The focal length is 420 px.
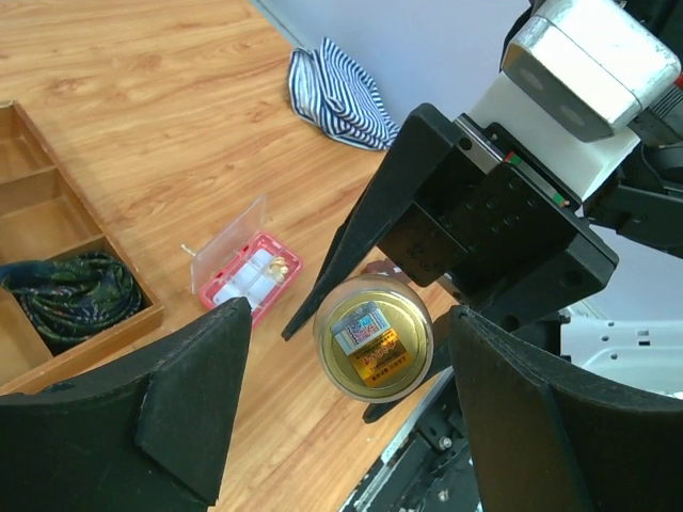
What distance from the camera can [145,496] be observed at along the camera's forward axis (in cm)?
7.8

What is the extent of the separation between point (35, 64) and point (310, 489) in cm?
56.3

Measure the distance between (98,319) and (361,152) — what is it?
43.9 centimetres

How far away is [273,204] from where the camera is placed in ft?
1.734

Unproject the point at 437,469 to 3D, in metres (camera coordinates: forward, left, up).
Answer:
(0.433, -0.093, -0.220)

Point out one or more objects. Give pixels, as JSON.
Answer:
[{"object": "clear vial", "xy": [374, 340]}]

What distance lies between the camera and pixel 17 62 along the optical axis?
1.564ft

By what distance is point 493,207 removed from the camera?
0.578 feet

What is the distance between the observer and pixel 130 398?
0.070 m

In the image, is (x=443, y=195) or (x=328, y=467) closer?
(x=443, y=195)

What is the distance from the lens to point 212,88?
1.912 ft

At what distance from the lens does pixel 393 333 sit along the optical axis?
14.2 cm

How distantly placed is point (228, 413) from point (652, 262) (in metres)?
0.690

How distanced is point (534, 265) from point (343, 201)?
1.403 ft

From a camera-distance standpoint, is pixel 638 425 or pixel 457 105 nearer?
pixel 638 425

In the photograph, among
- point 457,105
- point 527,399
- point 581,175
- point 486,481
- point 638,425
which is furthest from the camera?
point 457,105

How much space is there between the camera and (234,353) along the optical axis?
12.9 cm

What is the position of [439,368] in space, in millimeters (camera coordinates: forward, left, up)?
(190, -41, -50)
